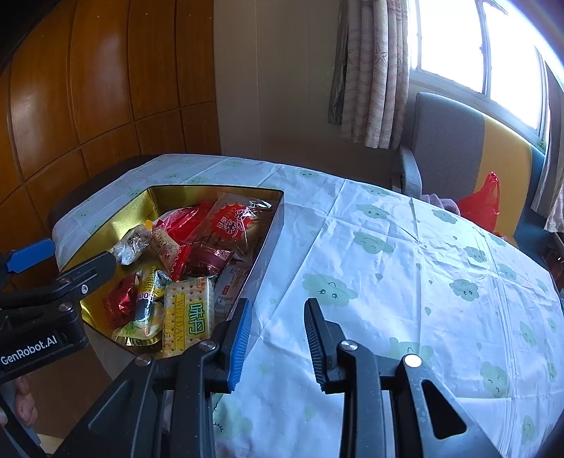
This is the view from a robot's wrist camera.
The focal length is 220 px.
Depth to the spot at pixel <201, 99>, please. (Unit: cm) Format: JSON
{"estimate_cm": 132.9}
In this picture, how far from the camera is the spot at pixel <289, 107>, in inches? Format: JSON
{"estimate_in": 49.5}
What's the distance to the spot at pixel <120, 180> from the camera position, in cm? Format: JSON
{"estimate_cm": 57.5}
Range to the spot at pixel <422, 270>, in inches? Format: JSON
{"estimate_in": 10.6}
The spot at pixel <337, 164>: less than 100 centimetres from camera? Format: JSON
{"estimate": false}
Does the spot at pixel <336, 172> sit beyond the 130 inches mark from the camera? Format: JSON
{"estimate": false}
